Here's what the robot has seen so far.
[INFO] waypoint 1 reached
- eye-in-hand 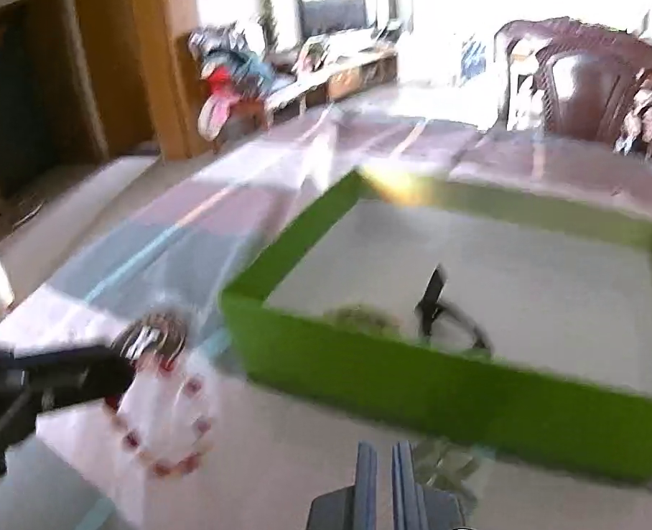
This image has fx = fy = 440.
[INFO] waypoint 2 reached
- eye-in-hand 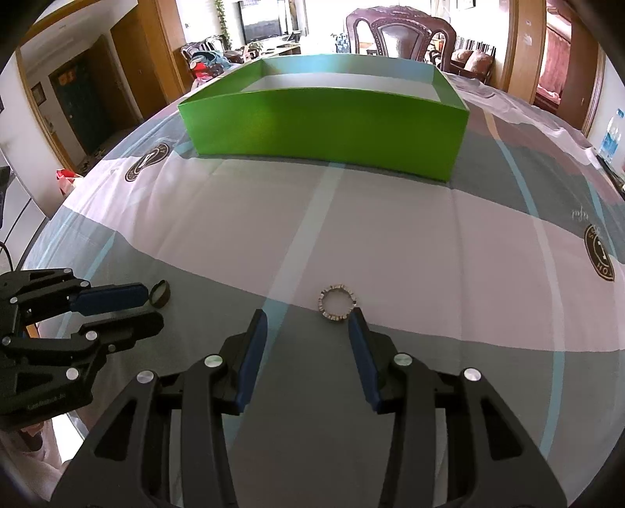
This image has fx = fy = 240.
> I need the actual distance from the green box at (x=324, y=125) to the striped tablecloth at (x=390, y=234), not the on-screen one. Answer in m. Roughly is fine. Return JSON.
{"estimate_m": 0.1}
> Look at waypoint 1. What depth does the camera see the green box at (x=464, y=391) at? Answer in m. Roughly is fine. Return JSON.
{"estimate_m": 0.2}
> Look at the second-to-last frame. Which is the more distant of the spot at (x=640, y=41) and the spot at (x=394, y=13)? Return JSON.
{"estimate": "spot at (x=394, y=13)"}
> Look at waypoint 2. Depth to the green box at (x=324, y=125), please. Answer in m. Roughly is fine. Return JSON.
{"estimate_m": 0.2}
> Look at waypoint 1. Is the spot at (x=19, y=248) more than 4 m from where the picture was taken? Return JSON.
{"estimate": false}
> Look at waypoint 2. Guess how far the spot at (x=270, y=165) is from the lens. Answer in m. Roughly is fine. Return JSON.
{"estimate_m": 0.2}
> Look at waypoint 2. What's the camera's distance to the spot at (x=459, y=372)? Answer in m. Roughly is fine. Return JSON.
{"estimate_m": 0.1}
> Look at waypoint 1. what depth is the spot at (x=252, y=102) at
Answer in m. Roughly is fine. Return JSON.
{"estimate_m": 2.9}
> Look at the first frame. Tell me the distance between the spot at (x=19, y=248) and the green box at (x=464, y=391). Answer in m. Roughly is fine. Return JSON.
{"estimate_m": 3.3}
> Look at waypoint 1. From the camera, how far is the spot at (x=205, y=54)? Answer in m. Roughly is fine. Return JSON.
{"estimate_m": 2.9}
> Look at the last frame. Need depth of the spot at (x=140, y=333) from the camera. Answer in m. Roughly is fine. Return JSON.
{"estimate_m": 0.1}
